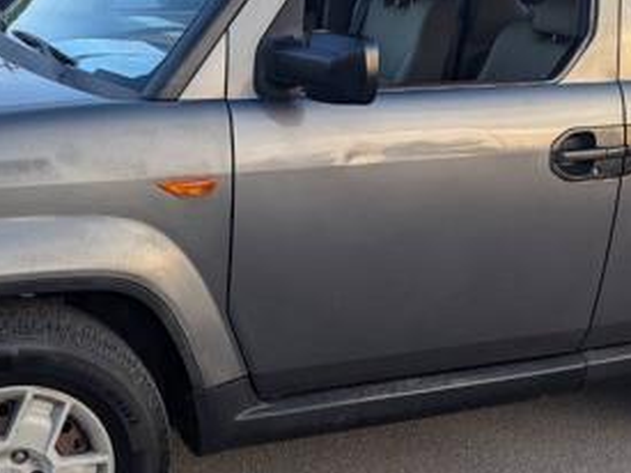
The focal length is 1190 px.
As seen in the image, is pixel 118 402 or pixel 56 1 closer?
pixel 118 402

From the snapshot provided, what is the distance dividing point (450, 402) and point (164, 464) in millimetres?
897

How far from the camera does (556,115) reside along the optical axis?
3.39m

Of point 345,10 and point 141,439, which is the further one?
point 345,10

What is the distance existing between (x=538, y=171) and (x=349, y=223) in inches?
24.0

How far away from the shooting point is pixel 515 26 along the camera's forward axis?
12.6ft

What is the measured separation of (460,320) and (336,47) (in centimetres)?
93

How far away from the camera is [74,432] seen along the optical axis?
297 centimetres

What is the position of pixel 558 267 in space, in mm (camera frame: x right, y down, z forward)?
(707, 90, 3492)

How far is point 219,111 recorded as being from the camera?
2956mm

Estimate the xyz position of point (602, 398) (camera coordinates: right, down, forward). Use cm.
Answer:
(109, 61, 457)

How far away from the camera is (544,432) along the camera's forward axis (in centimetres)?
421

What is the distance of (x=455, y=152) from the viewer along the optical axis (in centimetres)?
324

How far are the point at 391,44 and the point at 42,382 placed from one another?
1562 millimetres

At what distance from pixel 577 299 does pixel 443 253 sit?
53cm

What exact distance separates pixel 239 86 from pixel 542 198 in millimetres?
958

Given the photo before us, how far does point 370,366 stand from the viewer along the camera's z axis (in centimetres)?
333

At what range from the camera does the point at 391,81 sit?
11.3 ft

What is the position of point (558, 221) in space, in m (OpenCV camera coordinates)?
(0.70, -0.04, 3.43)

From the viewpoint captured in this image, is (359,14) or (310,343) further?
(359,14)

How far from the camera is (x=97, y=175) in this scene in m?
2.78
